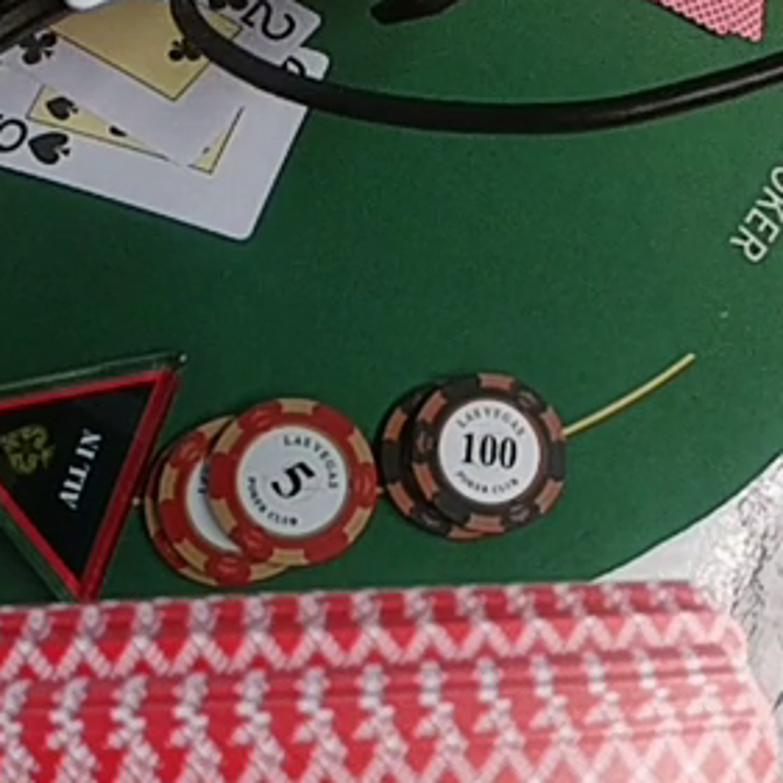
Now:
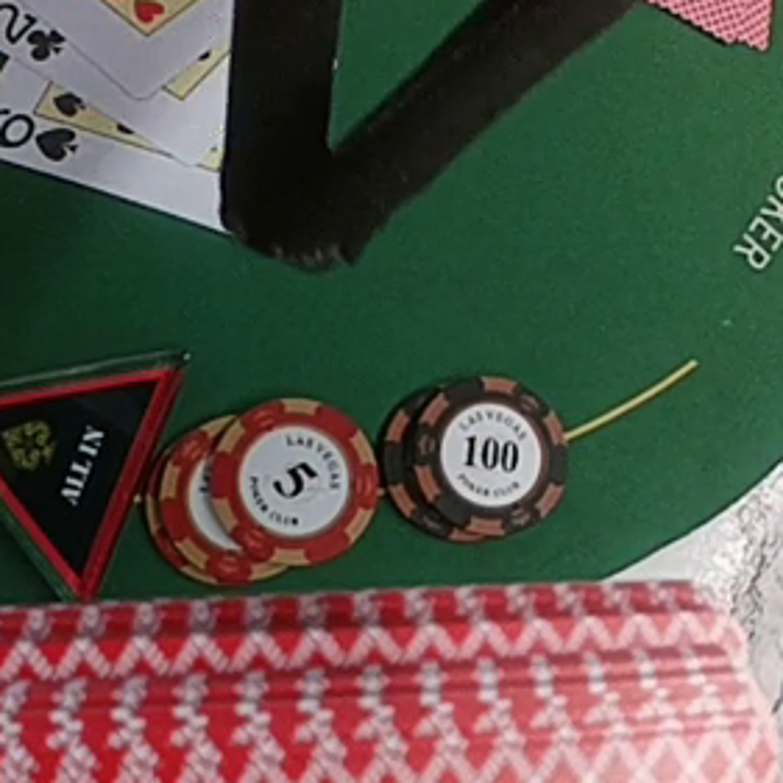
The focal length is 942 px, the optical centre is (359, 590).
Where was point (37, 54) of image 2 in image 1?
[29, 58]
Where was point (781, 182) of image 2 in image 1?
[777, 173]
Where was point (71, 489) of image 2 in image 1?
[69, 492]
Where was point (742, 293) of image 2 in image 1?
[739, 286]
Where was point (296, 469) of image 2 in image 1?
[294, 469]
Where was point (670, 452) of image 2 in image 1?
[669, 446]
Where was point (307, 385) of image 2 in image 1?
[304, 385]
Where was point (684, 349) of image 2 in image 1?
[681, 343]
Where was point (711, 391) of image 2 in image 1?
[710, 384]
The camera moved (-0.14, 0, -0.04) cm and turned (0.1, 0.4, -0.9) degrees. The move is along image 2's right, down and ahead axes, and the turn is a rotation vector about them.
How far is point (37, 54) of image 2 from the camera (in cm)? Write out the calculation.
In image 1: (29, 58)
Lens distortion: too large to triangulate
Depth by eye ~ 22.4 cm
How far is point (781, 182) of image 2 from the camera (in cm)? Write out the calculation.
In image 1: (777, 173)
Lens distortion: too large to triangulate
Depth by eye ~ 24.9 cm
